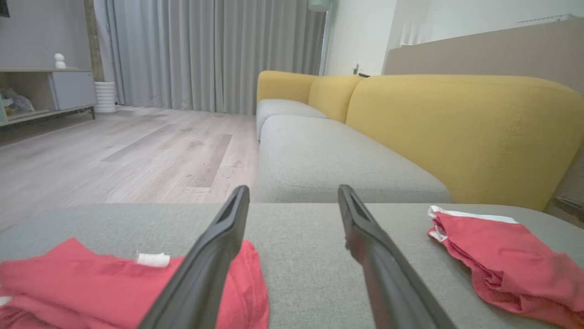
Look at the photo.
Determine whether the crumpled garment at column 91, row 283 is located at a distance greater than 0.25 ft from the camera.
Yes.
For the surface at column 336, row 108 and the folded garment at column 502, row 255, which is farther from the camera?
surface at column 336, row 108
How much distance separates the camera from the surface at column 248, row 108 in feet? Leave out the unit.
12
So how far away from us is the surface at column 354, row 141 in this picture in feet? Leave out the unit.
3
Measure the straight-line distance from the yellow backrest at column 456, row 132 to the folded garment at column 502, row 255. Answer in feet. Leave out the unit.
2
Give me the direct distance from the surface at column 487, row 252 to the surface at column 226, row 118. Answer in feet. Leave out the unit.
10
Say the depth of the surface at column 115, row 107. Answer in feet. Leave out the unit.
9
whats closer to the camera the yellow backrest at column 456, row 132 or the surface at column 487, row 252
surface at column 487, row 252
